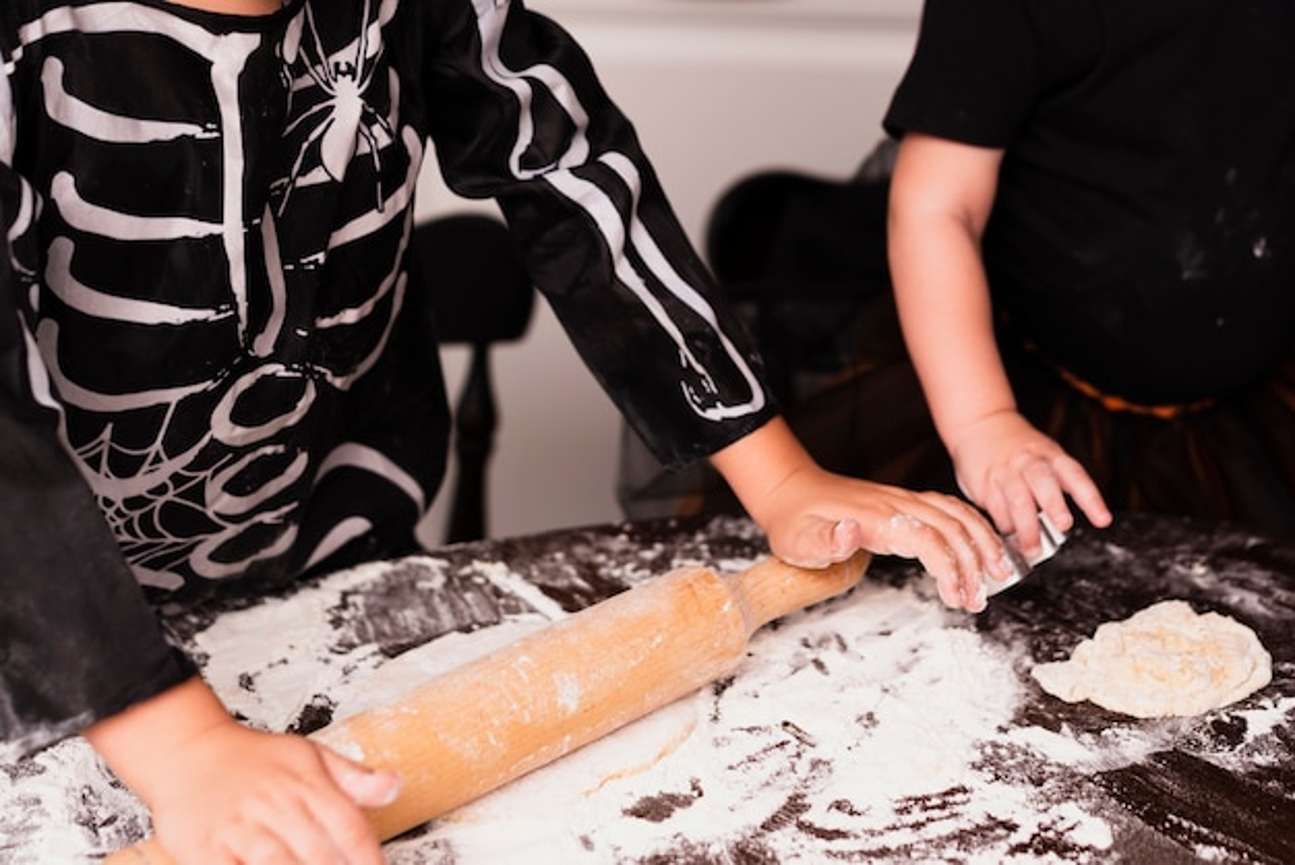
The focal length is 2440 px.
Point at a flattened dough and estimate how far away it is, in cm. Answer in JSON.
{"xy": [1161, 663], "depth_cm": 116.9}
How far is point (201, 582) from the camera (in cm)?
128.7
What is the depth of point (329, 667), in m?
1.19
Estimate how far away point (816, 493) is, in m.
1.24
